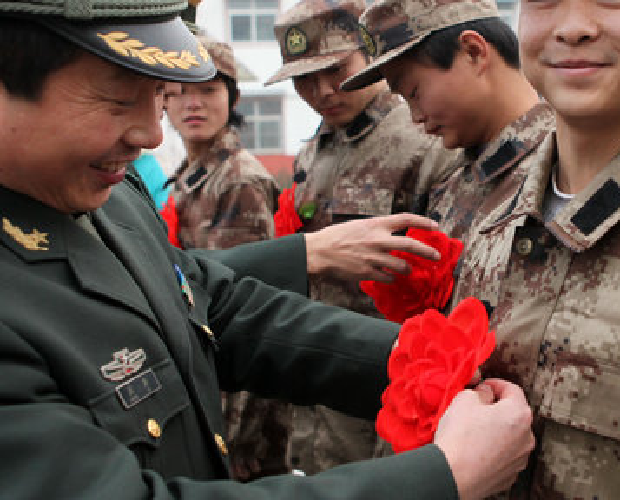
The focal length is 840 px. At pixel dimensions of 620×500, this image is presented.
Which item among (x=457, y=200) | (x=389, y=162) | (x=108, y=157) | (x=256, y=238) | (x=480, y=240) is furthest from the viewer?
(x=256, y=238)

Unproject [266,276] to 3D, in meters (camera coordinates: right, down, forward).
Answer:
(-0.13, 0.08, 2.54)

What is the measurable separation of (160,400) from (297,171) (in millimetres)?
2641

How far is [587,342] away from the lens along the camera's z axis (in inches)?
57.2

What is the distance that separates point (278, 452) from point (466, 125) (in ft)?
7.16

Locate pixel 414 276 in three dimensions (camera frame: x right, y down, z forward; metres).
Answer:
(0.28, 0.07, 2.25)

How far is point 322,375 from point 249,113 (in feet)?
65.9

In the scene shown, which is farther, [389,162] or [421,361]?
[389,162]

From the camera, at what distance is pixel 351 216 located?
3546mm

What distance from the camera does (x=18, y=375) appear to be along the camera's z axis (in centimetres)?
128

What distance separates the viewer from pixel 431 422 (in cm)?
153

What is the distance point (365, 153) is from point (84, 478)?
8.32 ft

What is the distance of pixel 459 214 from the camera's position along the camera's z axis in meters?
2.59

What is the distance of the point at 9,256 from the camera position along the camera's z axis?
146 cm

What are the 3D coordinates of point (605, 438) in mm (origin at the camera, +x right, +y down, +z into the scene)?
(514, 328, 1444)

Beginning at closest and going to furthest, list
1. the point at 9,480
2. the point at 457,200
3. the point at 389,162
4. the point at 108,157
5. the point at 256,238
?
the point at 9,480
the point at 108,157
the point at 457,200
the point at 389,162
the point at 256,238

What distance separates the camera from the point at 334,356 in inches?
80.8

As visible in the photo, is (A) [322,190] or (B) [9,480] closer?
(B) [9,480]

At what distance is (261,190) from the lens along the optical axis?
173 inches

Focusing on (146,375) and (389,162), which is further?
(389,162)

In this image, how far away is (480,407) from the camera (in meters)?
1.44

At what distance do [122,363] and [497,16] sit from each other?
1.86 metres

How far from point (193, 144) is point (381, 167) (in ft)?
5.09
